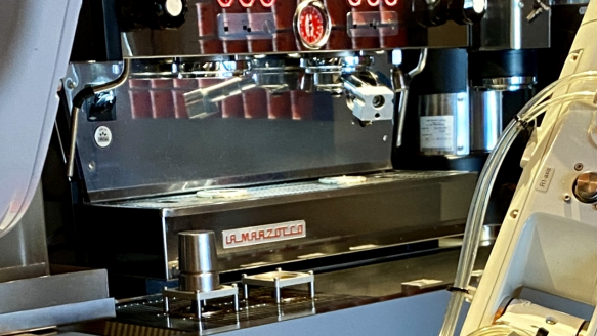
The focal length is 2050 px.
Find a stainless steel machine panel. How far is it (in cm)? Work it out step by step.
Position in the image: (283, 220)
Edge pixels: (94, 239), (469, 202)
Size in pixels = √((469 − 94)² + (239 − 202)²) = 377 px
True size ≈ 53.4 cm
Depth = focal length × true size / size in pixels = 2050 × 53.4 / 377 = 290.4 cm
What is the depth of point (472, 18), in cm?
302.5
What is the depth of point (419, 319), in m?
2.813
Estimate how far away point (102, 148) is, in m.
2.811
